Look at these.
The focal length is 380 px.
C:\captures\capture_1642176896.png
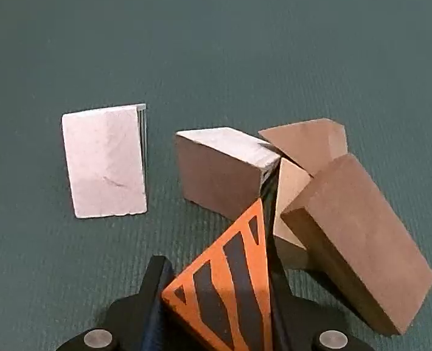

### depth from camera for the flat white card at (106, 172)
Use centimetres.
13.9 centimeters

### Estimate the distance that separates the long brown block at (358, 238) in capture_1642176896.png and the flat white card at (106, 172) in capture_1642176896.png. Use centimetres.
9.3 centimeters

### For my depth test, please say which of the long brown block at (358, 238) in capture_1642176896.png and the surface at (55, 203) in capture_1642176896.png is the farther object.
the surface at (55, 203) in capture_1642176896.png

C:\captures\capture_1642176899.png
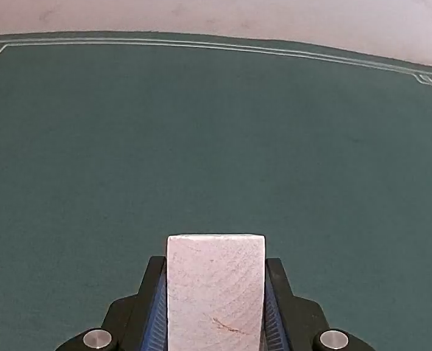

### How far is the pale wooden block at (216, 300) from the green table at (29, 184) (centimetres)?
19.5 centimeters

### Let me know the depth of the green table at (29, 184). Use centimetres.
24.7 centimeters

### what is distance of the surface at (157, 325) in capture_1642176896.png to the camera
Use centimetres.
8.7 centimeters

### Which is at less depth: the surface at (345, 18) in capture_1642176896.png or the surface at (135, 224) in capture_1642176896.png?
the surface at (135, 224) in capture_1642176896.png

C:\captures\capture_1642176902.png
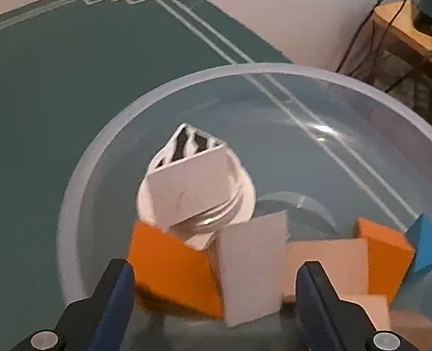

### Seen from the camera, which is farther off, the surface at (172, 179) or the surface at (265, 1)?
the surface at (265, 1)

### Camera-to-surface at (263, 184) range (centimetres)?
22.1 centimeters

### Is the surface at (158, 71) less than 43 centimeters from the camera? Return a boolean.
true

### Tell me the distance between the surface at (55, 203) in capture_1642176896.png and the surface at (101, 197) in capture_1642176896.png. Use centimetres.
2.3 centimeters

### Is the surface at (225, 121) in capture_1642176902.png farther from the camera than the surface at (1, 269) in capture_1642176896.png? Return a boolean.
true

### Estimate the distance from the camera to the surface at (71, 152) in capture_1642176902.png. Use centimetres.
23.8 centimeters

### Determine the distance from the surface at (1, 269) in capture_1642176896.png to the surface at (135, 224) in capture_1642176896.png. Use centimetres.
5.9 centimeters

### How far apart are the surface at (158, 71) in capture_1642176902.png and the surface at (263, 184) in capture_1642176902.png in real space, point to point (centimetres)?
13.6 centimeters

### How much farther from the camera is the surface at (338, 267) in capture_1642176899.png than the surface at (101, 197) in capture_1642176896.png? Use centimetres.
8.3 centimeters

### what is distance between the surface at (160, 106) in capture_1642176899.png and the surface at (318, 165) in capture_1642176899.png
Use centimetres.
14.8 centimeters

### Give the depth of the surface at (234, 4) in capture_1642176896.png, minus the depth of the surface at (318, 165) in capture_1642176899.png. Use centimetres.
-6.5 centimeters

